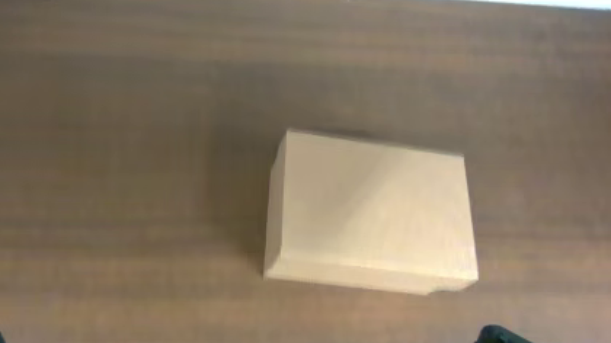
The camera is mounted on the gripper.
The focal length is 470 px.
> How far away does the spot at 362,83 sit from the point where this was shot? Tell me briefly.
About 684 millimeters from the camera.
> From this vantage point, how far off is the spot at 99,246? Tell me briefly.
About 494 millimeters from the camera.
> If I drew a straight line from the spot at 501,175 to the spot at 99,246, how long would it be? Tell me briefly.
522 millimeters or so.
